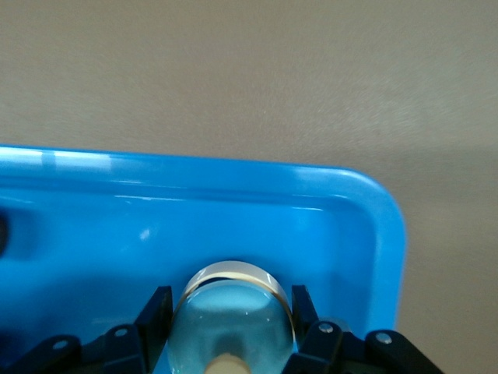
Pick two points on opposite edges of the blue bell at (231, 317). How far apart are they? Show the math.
Physical size ≈ 5.4 cm
Edges: (173, 317), (292, 317)
Size in the image = 292 - 173 = 119 px
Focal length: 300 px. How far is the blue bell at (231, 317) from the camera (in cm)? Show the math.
Distance = focal length × physical size / size in the image = 300 × 5.4 / 119 = 13.6 cm
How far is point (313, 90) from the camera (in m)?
0.16
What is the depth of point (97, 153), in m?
0.13
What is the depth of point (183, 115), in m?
0.16
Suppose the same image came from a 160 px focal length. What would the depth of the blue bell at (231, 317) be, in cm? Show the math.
Distance = focal length × physical size / size in the image = 160 × 5.4 / 119 = 7.3 cm
